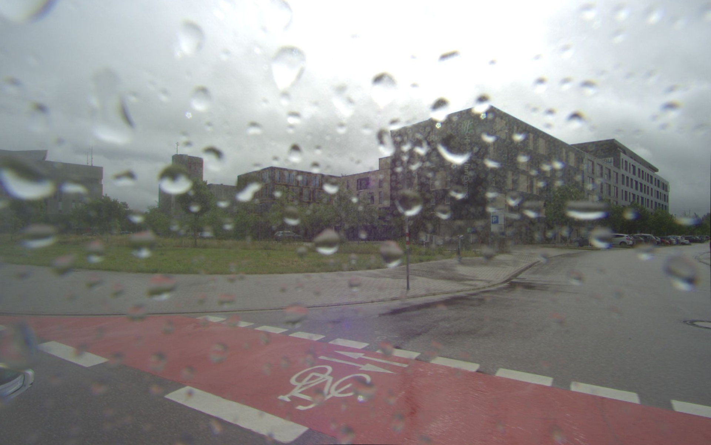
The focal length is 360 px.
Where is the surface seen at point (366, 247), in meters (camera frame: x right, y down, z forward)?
(0.70, 1.24, 25.19)

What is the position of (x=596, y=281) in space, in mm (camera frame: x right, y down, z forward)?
(7548, 1580, 11412)

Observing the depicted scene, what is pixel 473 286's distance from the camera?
10489 millimetres

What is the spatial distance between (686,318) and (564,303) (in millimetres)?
1876

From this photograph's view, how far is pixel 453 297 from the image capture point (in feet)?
27.3

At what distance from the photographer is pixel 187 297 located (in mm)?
7885

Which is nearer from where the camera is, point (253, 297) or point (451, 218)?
point (253, 297)

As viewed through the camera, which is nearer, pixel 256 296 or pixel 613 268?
pixel 256 296

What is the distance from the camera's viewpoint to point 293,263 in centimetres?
1564

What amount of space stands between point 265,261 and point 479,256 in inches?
491

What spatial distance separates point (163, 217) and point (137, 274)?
75468mm

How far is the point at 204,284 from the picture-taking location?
953cm

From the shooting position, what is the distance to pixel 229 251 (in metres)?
24.2

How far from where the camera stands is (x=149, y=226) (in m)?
78.3

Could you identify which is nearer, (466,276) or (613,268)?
(466,276)

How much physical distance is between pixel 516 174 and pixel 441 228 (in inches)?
476

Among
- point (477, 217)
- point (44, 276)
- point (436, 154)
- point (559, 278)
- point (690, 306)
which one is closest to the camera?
point (690, 306)

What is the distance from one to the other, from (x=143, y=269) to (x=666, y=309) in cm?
1404

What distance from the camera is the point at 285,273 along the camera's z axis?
1216 centimetres

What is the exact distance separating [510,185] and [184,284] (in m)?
45.6

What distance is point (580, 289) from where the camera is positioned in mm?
9821

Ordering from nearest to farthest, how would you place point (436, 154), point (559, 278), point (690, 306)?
1. point (690, 306)
2. point (559, 278)
3. point (436, 154)

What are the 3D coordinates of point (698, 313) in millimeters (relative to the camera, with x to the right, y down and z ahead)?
(6323, 1485, 6716)
